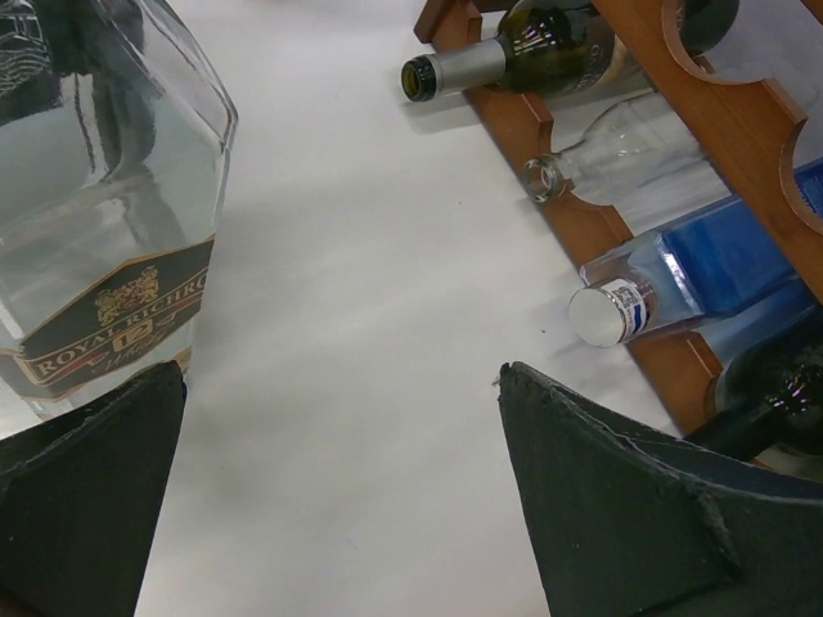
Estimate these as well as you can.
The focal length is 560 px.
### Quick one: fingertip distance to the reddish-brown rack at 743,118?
24.9 centimetres

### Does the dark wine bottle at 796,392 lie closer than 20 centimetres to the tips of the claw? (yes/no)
No

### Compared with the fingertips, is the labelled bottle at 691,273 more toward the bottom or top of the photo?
Top

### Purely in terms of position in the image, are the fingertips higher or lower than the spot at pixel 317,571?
Higher

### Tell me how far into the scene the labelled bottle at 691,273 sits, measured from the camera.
28.5 centimetres

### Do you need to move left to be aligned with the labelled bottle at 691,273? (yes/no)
No

